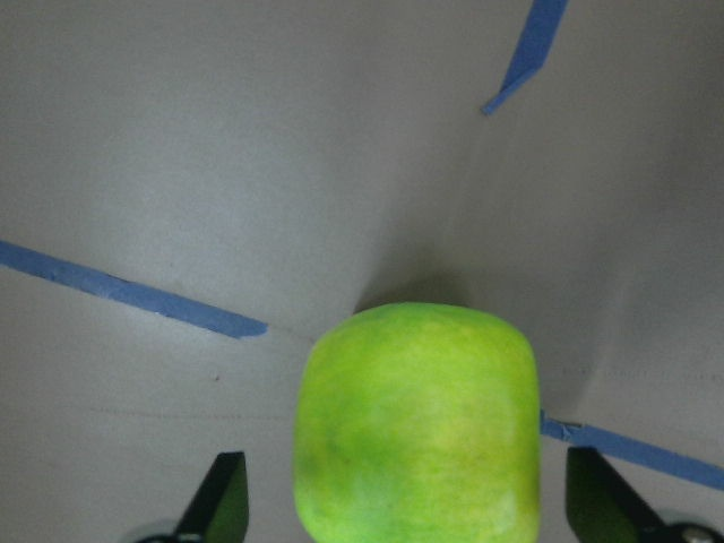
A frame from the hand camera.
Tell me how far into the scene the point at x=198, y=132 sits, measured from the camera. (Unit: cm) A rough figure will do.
18 cm, roughly.
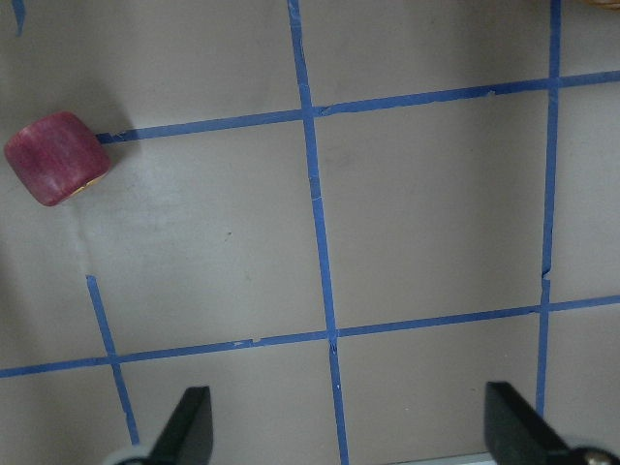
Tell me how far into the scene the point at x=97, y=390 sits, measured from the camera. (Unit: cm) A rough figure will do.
51 cm, roughly.
